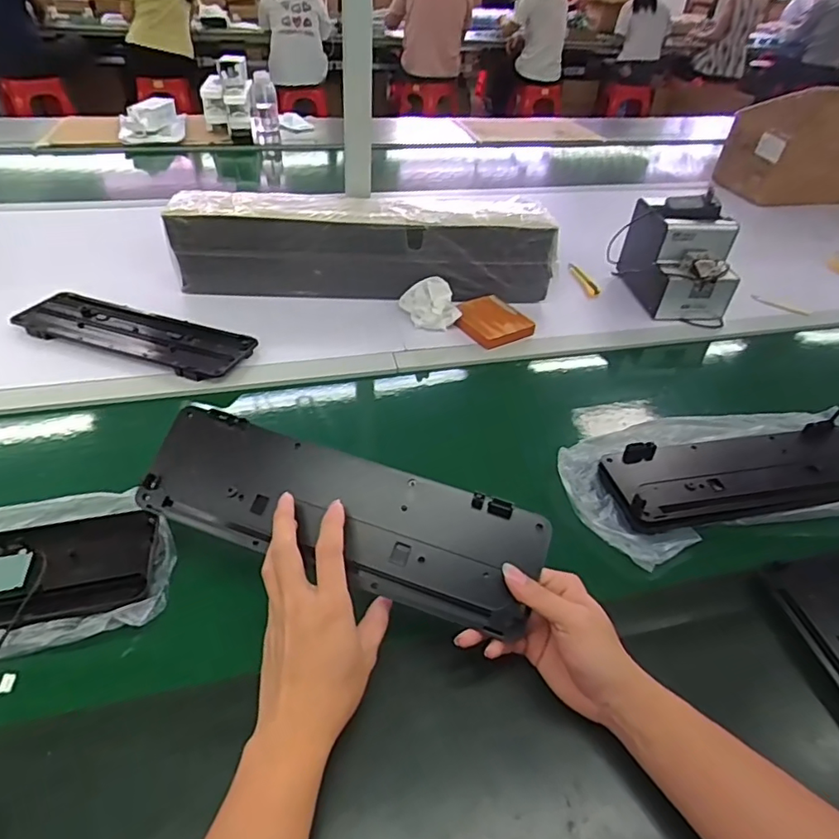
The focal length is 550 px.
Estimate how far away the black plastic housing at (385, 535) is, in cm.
47.8
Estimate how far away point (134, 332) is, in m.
0.794
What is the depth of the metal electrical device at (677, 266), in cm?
94.6
